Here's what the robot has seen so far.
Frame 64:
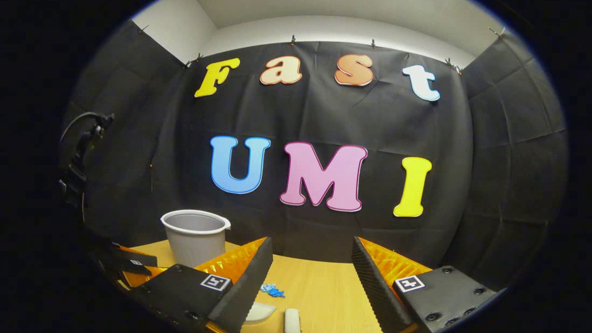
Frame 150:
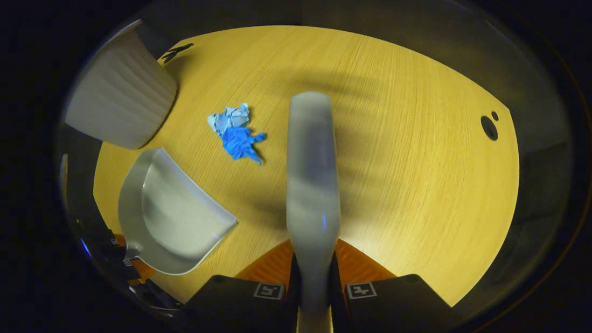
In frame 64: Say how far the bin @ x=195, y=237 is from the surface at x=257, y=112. Close to 69.4cm.
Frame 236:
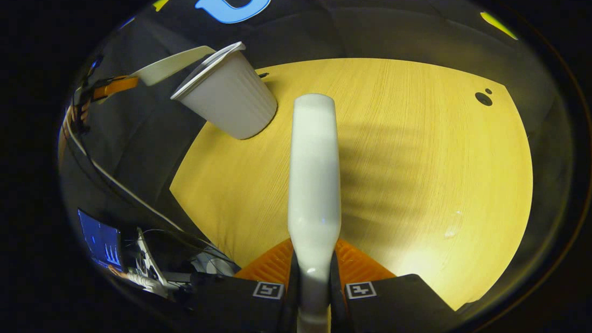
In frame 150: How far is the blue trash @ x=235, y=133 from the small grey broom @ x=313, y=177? Approximately 13.7cm.
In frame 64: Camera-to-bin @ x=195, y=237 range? The bin @ x=195, y=237 sits about 37.7cm away.
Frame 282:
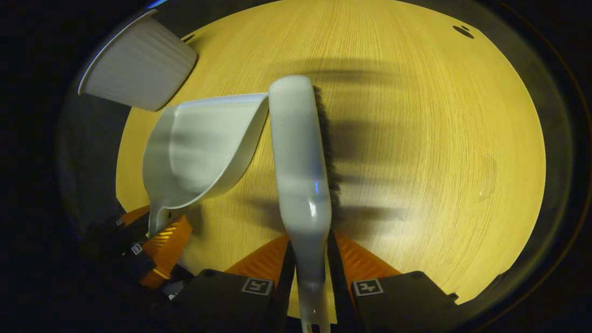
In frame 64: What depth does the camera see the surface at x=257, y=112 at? Depth: 82.1cm.
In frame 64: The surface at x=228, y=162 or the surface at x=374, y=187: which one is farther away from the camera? The surface at x=228, y=162 is farther.
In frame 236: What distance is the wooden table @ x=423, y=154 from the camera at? Estimated at 24.1cm.
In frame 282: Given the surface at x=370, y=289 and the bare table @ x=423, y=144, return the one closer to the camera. Going with the surface at x=370, y=289.
